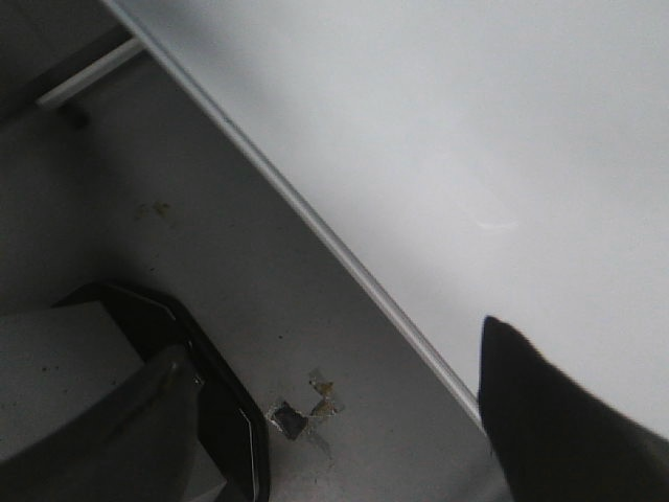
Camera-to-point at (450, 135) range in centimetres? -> approximately 33.5 cm
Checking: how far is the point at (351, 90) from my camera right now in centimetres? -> approximately 37.1 cm
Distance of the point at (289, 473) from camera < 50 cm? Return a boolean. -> false
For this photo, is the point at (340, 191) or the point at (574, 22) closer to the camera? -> the point at (574, 22)
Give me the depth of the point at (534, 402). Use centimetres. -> approximately 8.8 cm
